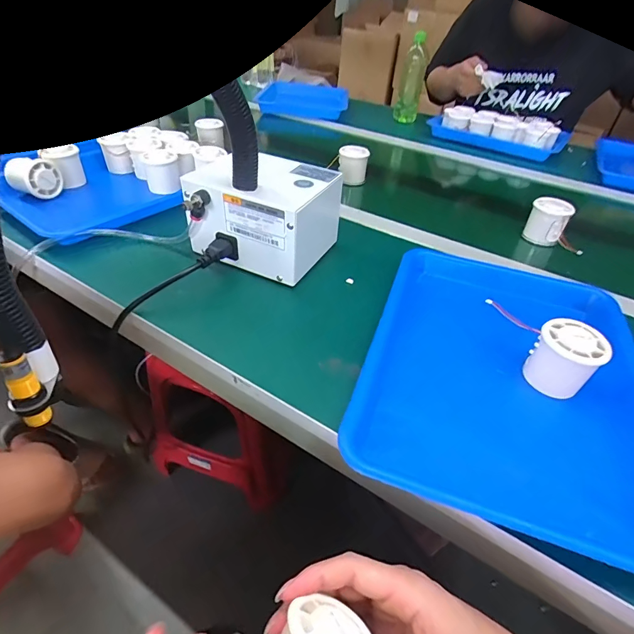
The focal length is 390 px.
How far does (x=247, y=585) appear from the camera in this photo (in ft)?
3.172

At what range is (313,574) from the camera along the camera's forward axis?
24.1 centimetres

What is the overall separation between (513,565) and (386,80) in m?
2.665

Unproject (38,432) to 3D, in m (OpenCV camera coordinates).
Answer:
(-0.673, 0.279, 0.945)

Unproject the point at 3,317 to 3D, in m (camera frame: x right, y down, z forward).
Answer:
(-0.213, 0.000, 0.265)

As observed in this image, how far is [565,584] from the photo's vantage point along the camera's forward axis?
0.272 metres

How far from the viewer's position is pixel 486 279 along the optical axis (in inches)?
19.88

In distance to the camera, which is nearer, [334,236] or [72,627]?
[334,236]

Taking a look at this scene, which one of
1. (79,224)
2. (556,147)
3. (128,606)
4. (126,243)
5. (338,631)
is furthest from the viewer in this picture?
(556,147)

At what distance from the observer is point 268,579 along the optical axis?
38.02 inches

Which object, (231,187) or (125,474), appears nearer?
(231,187)

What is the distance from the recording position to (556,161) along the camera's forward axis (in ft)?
3.453

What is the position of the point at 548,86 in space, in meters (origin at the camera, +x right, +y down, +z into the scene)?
(0.643, -0.637, 1.083)

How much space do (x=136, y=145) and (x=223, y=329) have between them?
0.429 m

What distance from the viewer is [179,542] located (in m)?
0.997

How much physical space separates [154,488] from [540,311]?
3.267 feet

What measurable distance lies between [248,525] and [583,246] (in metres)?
1.001

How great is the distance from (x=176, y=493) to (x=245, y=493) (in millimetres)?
229

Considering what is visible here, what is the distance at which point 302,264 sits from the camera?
19.43 inches

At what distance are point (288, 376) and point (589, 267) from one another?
2.366 ft

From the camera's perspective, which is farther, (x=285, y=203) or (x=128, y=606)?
(x=128, y=606)

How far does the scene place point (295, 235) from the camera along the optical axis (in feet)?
1.418

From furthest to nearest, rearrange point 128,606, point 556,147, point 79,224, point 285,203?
point 556,147 > point 128,606 > point 79,224 > point 285,203
